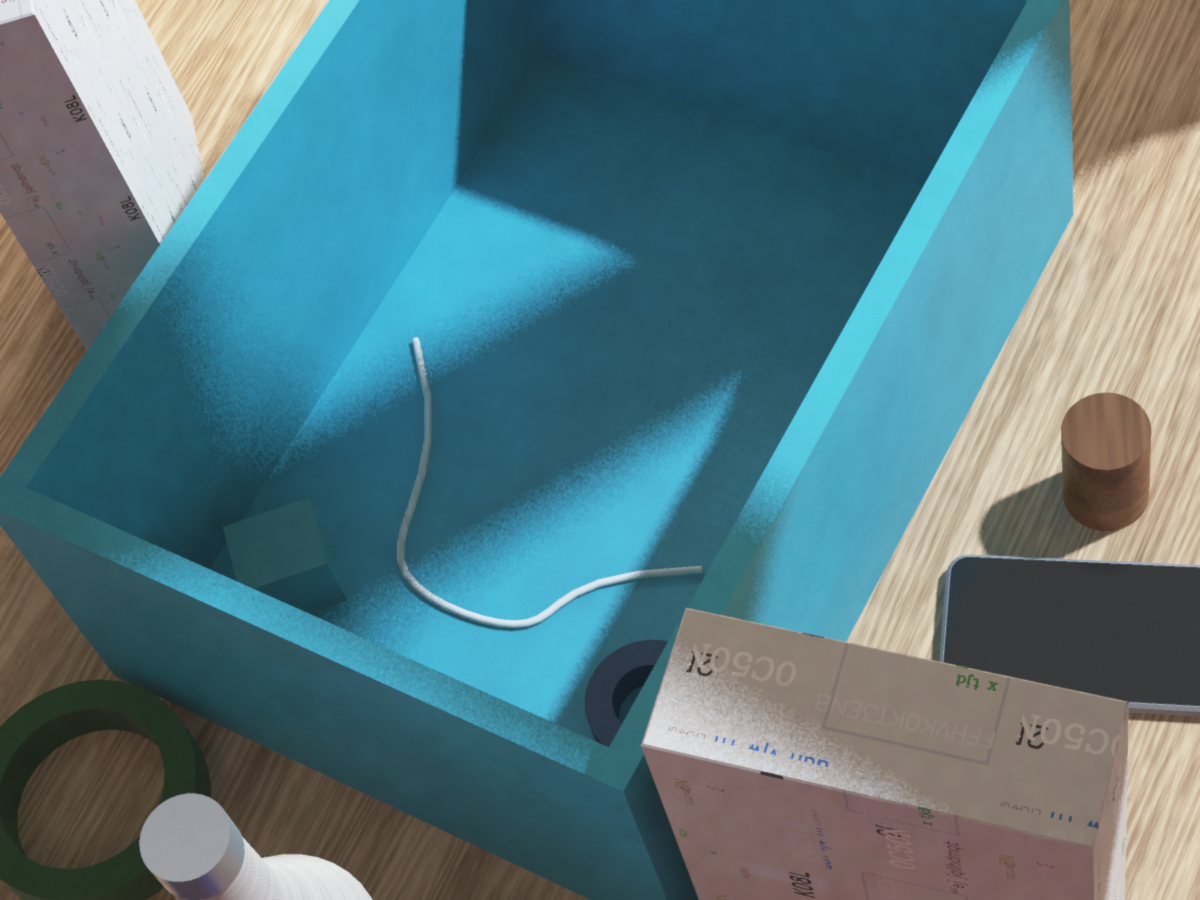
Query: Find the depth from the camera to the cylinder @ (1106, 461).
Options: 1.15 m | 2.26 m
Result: 1.15 m
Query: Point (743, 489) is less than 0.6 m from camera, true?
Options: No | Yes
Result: No
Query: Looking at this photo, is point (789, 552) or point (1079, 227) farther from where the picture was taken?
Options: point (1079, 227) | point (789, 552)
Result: point (1079, 227)
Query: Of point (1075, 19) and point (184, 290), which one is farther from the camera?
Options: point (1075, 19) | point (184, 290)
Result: point (1075, 19)
